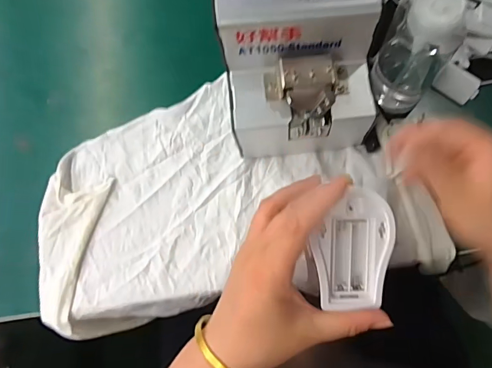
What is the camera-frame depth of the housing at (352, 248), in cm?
28.3
